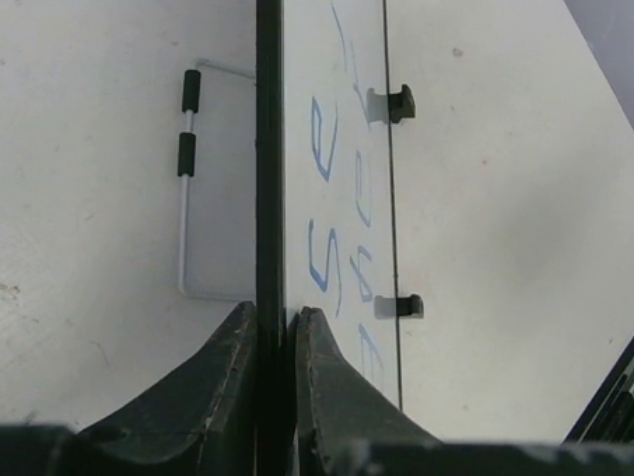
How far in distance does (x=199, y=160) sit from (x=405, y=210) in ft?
0.539

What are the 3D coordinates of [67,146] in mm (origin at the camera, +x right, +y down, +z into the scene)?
(-142, -52, 340)

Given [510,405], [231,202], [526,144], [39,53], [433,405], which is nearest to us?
[39,53]

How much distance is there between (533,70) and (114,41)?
1.266ft

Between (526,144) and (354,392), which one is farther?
(526,144)

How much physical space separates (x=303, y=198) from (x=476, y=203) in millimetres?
372

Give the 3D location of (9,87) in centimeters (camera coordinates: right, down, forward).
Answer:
(-17.0, -8.3, 32.9)

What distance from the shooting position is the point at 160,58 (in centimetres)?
37.9

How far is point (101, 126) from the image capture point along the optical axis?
0.352 meters

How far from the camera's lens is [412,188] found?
1.535 feet

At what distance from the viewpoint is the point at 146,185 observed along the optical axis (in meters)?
0.360

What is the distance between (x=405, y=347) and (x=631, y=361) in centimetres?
27.4

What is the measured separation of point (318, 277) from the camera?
0.547ft

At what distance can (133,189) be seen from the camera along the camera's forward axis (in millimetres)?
356

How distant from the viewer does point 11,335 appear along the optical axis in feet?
1.014

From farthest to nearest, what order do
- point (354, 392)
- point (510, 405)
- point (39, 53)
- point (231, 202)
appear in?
point (510, 405) > point (231, 202) > point (39, 53) > point (354, 392)

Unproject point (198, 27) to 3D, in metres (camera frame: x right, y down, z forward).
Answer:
(-0.078, -0.138, 0.397)

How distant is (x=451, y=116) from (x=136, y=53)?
0.259 metres

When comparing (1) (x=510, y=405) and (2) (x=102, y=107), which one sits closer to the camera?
(2) (x=102, y=107)

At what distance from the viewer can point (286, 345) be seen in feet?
0.416

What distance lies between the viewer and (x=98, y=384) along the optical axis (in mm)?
327

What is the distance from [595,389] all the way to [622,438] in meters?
0.048
